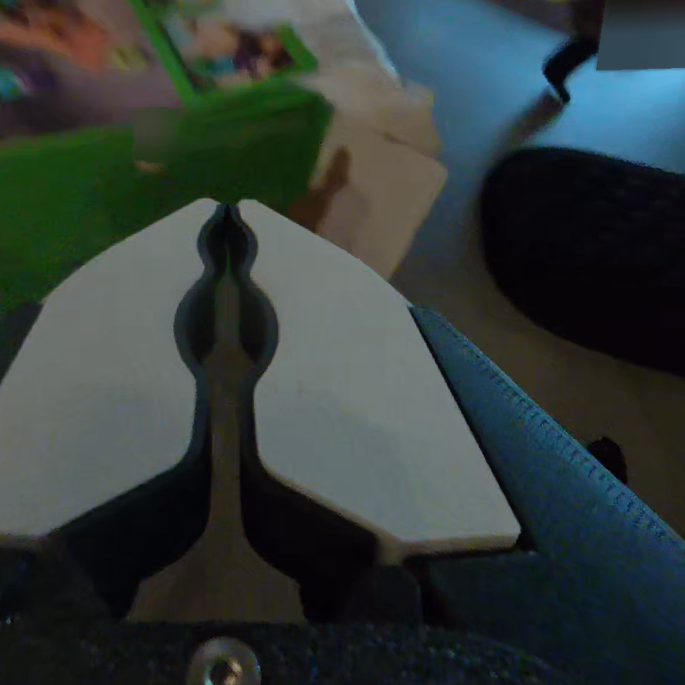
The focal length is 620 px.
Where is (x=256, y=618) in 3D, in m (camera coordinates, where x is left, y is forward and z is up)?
(0.031, 0.215, -0.087)

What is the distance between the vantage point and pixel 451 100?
0.39 metres

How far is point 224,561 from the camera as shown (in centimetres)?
21.9

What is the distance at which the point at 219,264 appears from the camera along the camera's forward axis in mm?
126

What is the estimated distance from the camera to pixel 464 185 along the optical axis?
0.35m

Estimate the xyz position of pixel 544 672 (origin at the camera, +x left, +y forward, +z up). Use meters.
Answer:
(-0.015, 0.058, -0.026)

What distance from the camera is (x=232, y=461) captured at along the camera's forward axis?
236 millimetres

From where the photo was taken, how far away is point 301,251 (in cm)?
10.8

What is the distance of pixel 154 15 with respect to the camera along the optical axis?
21.4 centimetres

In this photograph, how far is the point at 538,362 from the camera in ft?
0.98

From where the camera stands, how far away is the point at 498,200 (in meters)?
0.33

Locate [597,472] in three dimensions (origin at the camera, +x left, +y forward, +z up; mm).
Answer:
(-28, 81, -14)
